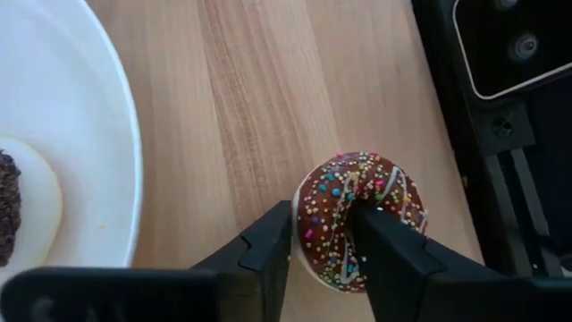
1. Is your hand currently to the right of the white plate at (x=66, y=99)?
yes
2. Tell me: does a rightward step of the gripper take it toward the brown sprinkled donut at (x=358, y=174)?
yes
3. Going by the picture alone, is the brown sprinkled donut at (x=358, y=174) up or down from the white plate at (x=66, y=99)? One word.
down
